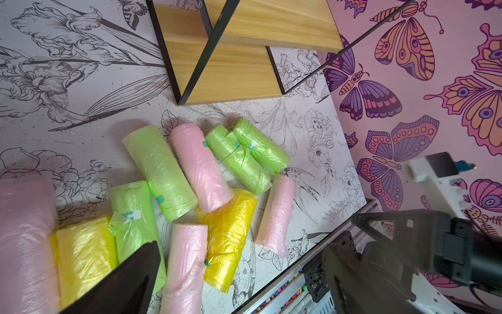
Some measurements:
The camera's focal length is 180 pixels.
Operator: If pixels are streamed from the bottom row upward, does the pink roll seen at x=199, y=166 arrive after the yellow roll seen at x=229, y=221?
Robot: Yes
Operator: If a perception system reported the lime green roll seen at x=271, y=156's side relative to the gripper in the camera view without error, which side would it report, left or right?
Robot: Right
